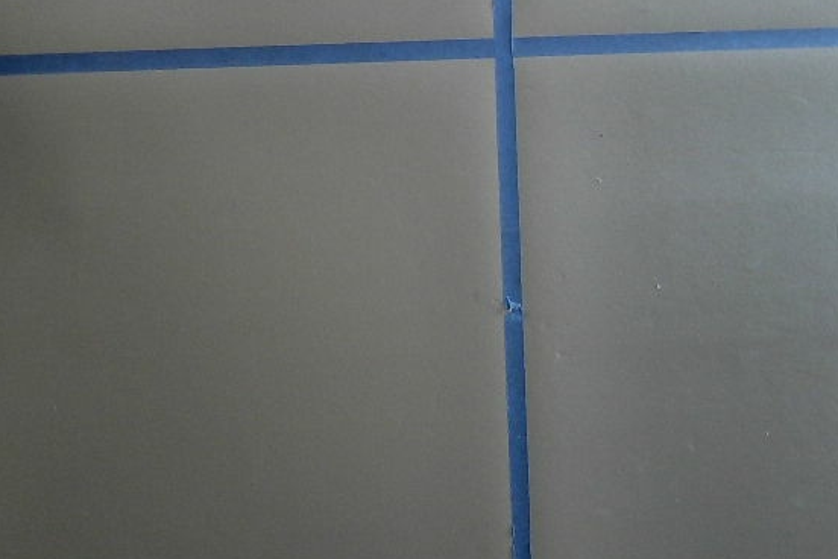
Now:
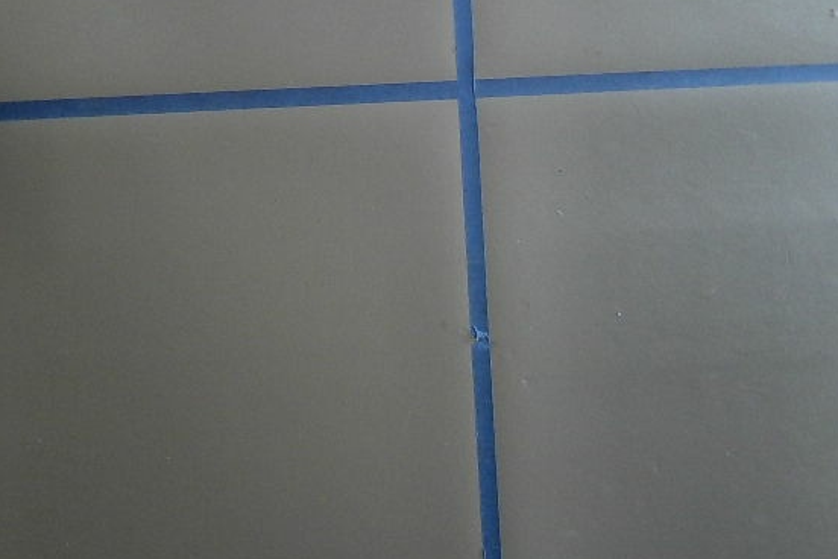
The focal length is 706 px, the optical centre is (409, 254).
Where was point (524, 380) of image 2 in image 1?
[558, 354]
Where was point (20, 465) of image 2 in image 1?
[34, 435]
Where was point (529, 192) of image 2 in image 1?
[567, 157]
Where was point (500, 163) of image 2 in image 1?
[537, 126]
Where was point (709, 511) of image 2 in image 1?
[746, 491]
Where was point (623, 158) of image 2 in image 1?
[666, 123]
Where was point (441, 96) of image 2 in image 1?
[476, 55]
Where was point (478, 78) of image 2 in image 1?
[516, 36]
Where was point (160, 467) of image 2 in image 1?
[179, 438]
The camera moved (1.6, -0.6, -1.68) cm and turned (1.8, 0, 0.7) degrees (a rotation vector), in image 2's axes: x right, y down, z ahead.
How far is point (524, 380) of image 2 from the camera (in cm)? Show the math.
Match in image 1: (558, 354)
Lens distortion: small
Corrected for the turn = (558, 354) rotated by (-1.8, 0, -0.7) degrees = (560, 375)
Disparity in x = 560 - 524 = 36 px
Pixels from centre = 560 - 409 = 151 px
Depth = (focal length * move right - pixels from centre * move ahead) / disparity = (706 * 1.6 - 151 * (-1.68)) / 36 = (1129.6 - (-253.68)) / 36 = 1383.28 / 36 = 38.4 cm
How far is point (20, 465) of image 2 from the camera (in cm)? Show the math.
Match in image 1: (34, 435)
Lens distortion: small
Corrected for the turn = (34, 435) rotated by (-1.8, 0, -0.7) degrees = (33, 463)
Disparity in x = 33 - 20 = 13 px
Pixels from centre = 33 - 409 = -376 px
Depth = (focal length * move right - pixels from centre * move ahead) / disparity = (706 * 1.6 - (-376) * (-1.68)) / 13 = (1129.6 - 631.68) / 13 = 497.92 / 13 = 38.3 cm
